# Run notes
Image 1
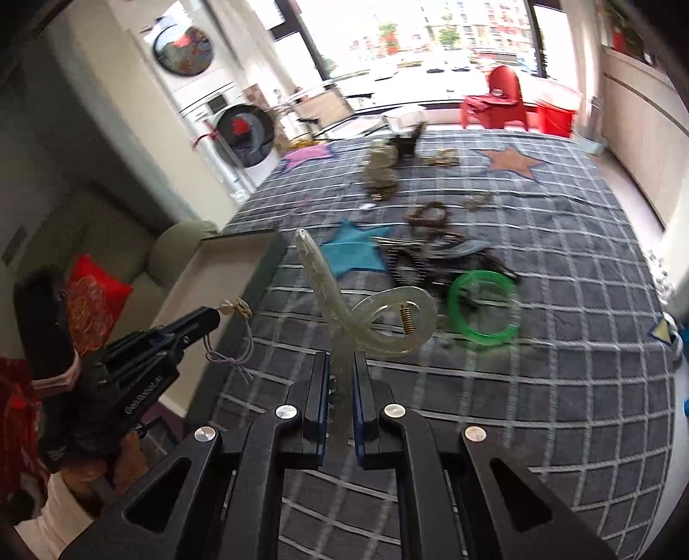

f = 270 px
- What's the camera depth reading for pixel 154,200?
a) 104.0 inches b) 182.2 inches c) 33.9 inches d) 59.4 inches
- c) 33.9 inches
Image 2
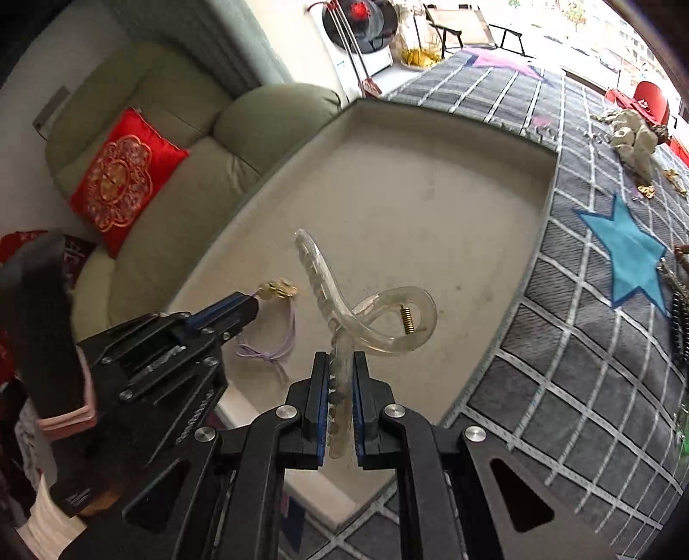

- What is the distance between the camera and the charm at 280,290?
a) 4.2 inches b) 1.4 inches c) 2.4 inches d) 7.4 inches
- d) 7.4 inches
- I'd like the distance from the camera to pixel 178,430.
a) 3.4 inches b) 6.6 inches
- a) 3.4 inches
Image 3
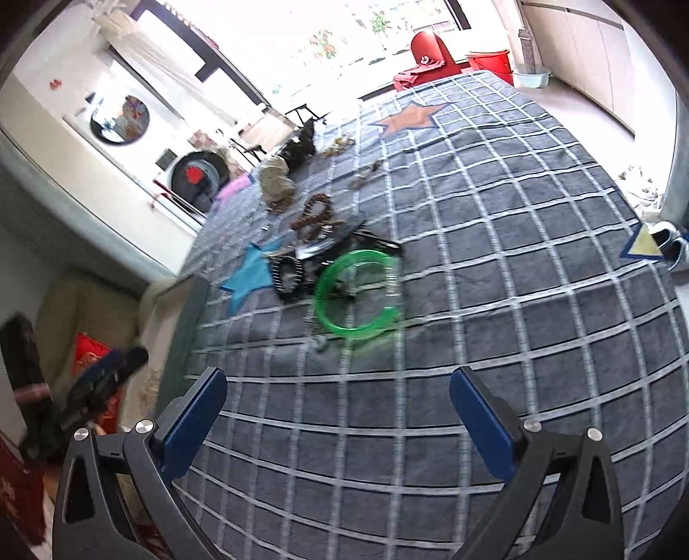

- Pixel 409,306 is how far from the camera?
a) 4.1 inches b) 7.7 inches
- b) 7.7 inches
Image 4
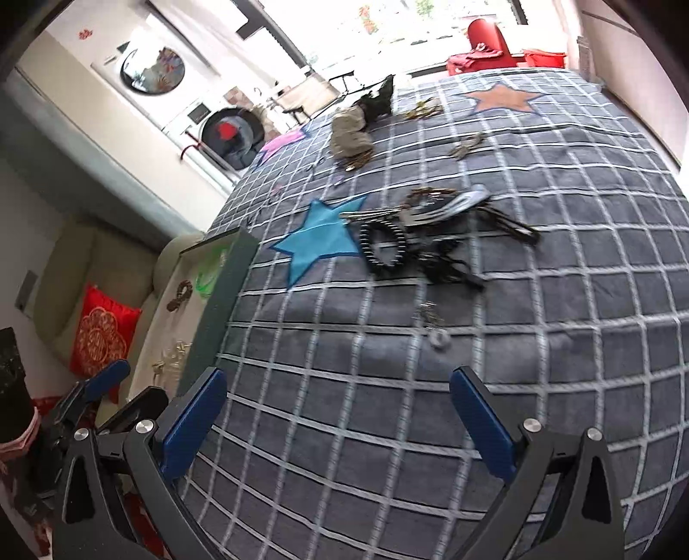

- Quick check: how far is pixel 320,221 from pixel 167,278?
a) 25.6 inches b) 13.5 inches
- a) 25.6 inches
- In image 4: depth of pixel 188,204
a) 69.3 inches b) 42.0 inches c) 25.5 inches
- b) 42.0 inches
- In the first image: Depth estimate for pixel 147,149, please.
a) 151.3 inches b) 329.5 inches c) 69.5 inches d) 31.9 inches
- d) 31.9 inches
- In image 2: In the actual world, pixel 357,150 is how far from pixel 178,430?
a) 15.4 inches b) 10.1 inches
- b) 10.1 inches
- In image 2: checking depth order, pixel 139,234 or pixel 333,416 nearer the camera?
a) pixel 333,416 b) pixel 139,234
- a) pixel 333,416
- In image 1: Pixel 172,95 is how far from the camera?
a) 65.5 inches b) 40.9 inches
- b) 40.9 inches
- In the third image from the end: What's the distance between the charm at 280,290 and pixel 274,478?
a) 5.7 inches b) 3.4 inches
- a) 5.7 inches
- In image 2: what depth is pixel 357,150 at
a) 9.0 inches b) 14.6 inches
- a) 9.0 inches
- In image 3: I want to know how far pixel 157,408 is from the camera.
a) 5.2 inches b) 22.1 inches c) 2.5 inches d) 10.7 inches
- d) 10.7 inches
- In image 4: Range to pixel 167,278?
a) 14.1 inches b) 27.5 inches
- b) 27.5 inches
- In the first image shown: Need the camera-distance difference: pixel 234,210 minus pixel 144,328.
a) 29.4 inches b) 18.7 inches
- a) 29.4 inches
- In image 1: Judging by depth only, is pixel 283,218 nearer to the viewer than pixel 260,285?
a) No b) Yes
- a) No
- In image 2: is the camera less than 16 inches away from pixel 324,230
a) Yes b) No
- a) Yes
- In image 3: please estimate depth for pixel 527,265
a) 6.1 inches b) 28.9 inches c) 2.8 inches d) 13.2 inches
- a) 6.1 inches
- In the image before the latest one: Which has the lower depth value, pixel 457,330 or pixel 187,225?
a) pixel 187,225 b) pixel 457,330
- b) pixel 457,330
